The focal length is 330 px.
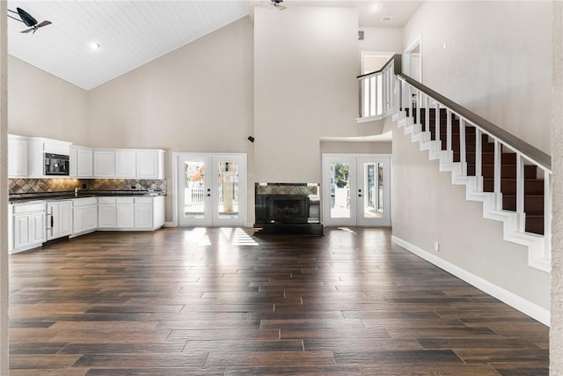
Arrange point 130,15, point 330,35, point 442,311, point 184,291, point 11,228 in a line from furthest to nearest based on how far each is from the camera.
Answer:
point 330,35 > point 130,15 > point 11,228 > point 184,291 > point 442,311

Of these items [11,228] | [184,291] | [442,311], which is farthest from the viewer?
[11,228]

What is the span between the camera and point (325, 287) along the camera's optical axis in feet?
12.5

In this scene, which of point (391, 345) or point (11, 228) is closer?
point (391, 345)

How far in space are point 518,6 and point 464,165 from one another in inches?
93.3

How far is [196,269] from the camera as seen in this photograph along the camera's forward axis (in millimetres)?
4629

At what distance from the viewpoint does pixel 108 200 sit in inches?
322

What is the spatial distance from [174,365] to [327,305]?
1.58m

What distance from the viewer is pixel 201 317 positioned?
300 cm

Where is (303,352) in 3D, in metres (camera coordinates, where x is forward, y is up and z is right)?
(2.38, -1.20, 0.16)

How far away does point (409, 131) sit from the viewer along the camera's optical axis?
566 centimetres

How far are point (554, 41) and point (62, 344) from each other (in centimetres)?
335

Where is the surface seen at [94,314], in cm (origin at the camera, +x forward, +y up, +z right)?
(306, -119, -175)

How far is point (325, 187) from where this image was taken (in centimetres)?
905

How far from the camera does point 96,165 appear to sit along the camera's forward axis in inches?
327

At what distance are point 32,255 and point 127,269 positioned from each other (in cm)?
215

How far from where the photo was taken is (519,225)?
10.5 ft

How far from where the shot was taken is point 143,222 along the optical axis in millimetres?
8180

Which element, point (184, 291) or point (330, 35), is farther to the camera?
point (330, 35)

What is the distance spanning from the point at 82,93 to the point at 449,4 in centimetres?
883

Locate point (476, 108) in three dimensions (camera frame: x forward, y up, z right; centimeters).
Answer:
(546, 132, 326)

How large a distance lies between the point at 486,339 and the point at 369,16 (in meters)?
8.07

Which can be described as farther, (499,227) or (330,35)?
(330,35)
